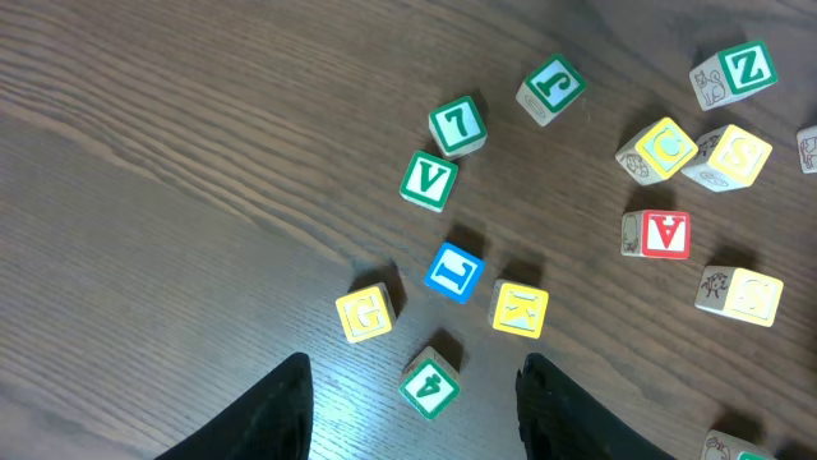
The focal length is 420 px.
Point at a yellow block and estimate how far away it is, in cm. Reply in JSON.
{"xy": [364, 306], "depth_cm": 26.5}
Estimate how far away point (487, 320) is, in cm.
29.0
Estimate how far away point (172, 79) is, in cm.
31.0
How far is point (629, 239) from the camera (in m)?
0.27
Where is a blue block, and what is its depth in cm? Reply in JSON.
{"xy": [455, 272], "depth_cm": 26.2}
